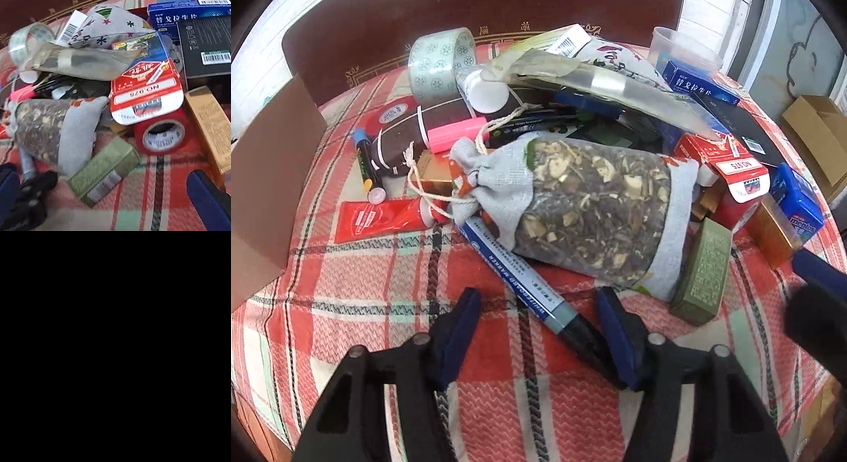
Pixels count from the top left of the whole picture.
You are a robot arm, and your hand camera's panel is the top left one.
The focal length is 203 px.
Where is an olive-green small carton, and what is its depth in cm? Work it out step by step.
Location: (105, 173)
Endpoints: (76, 197), (131, 145)
Size in pixels = sqrt((131 - 76)^2 + (197 - 145)^2) = 76 px
Actual size ≈ 6.0 cm
Depth = focal length * actual size / size in pixels = 203 * 6.0 / 76 = 16.0 cm
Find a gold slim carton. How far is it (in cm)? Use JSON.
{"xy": [216, 131], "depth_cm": 12.9}
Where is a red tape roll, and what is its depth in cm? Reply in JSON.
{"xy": [160, 134], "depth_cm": 16.7}
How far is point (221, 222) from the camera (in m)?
0.06
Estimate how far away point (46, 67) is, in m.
0.22
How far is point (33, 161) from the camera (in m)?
0.21
